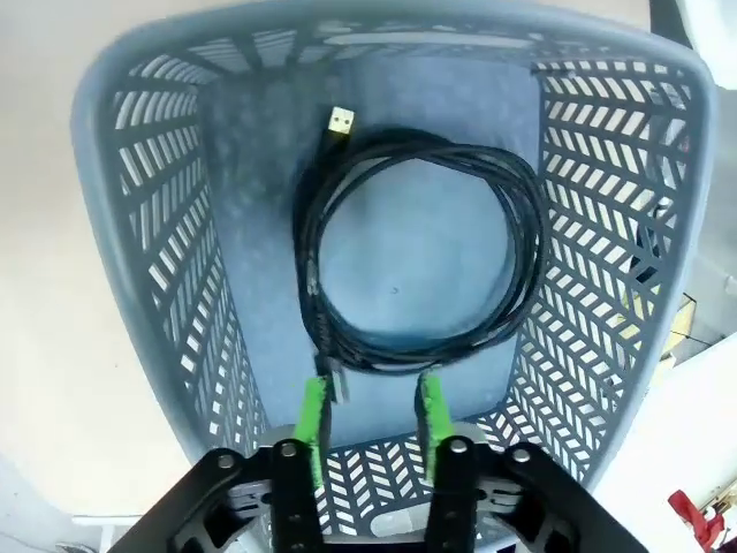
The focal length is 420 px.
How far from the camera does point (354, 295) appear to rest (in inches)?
10.31

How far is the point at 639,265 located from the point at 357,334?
0.179 meters

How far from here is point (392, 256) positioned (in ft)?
0.837

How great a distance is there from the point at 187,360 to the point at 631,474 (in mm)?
802

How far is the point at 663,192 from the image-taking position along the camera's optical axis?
15.4cm

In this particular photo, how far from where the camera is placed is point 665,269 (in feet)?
0.530

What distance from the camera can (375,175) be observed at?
0.752 feet

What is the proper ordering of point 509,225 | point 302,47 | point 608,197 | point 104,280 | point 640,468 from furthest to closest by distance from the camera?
point 640,468, point 509,225, point 104,280, point 608,197, point 302,47

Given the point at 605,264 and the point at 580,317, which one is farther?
the point at 580,317

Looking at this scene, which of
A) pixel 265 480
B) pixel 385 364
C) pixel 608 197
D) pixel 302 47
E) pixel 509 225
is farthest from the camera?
pixel 385 364

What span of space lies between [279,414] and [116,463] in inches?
6.29

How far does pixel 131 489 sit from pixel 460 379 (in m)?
0.309

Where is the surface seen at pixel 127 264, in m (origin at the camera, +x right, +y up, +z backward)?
(-0.065, 0.006, -0.099)

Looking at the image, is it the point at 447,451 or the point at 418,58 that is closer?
the point at 447,451

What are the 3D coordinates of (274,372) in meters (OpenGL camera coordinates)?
(-0.063, -0.059, -0.274)

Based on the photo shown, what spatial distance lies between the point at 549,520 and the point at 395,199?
193 mm

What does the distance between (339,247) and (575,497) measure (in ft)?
0.631

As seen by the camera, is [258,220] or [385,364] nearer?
[258,220]

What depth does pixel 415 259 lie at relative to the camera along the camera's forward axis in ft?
0.852

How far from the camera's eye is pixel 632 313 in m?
0.187

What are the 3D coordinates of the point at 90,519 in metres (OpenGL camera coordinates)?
(-0.289, -0.244, -0.315)

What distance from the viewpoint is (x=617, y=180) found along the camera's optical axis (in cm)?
18.2

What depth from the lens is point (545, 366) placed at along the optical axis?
27.9cm
